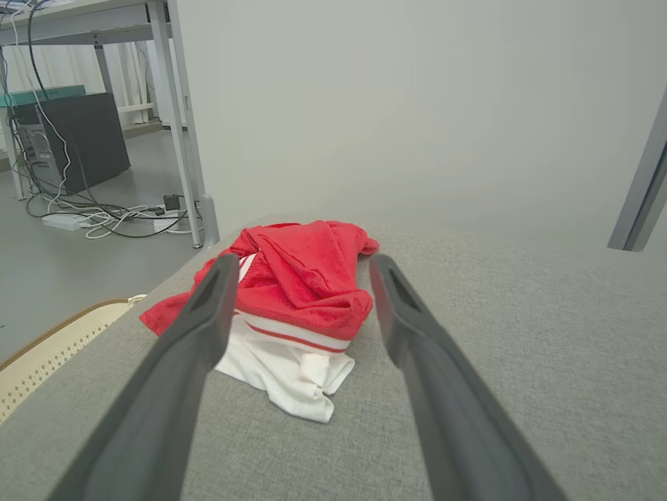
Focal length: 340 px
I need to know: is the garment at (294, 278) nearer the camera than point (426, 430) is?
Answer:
No
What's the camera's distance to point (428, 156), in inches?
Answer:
The camera is 28.2 in from point (428, 156).
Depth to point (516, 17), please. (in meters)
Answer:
0.568 m from the camera.
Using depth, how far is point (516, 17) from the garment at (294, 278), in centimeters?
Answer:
Around 60.7 cm.
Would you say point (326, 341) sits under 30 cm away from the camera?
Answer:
Yes
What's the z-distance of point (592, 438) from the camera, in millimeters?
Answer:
Point (592, 438) sits about 208 mm away.
